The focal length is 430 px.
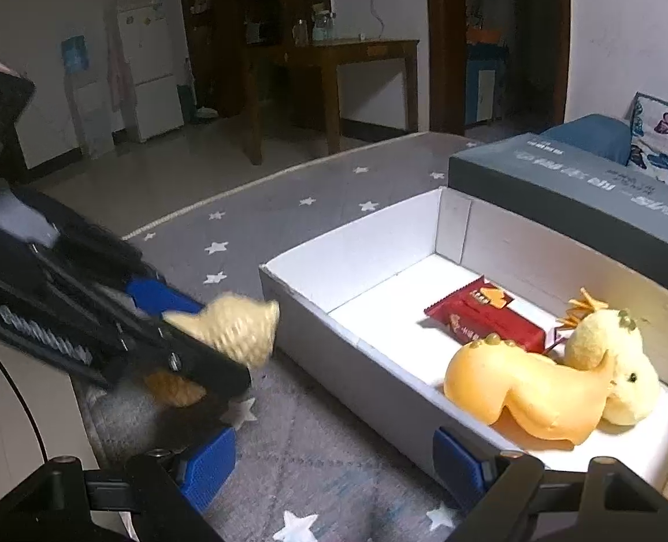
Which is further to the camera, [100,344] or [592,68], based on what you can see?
[592,68]

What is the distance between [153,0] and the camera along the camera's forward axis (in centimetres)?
324.2

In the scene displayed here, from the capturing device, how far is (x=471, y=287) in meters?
0.308

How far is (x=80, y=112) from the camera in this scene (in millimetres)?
3380

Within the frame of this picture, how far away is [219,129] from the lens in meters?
3.728

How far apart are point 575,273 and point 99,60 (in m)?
4.393

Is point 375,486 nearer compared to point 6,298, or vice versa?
point 6,298

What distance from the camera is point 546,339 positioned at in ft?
0.860

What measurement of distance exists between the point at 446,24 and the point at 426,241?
233.6 centimetres

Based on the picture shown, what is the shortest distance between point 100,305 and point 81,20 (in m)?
4.447

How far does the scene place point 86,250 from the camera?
190 mm

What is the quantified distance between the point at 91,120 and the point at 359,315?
422.9 centimetres

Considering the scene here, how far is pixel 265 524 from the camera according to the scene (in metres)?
0.192

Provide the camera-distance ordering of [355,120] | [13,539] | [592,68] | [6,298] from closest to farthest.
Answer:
[13,539]
[6,298]
[592,68]
[355,120]

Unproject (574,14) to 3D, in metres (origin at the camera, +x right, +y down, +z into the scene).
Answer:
(1.127, -1.276, 1.554)

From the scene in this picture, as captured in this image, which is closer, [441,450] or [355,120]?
[441,450]

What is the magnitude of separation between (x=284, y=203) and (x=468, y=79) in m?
2.806

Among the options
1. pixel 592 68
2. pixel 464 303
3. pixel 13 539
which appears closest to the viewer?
pixel 13 539

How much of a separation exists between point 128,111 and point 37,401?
11.158ft

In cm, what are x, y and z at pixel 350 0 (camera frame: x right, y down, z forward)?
(10.8, -183.4, 248.1)

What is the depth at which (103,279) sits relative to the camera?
20.3cm

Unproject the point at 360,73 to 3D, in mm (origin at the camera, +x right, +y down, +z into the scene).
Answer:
(174, -1346, 2687)

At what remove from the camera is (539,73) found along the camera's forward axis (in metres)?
3.252
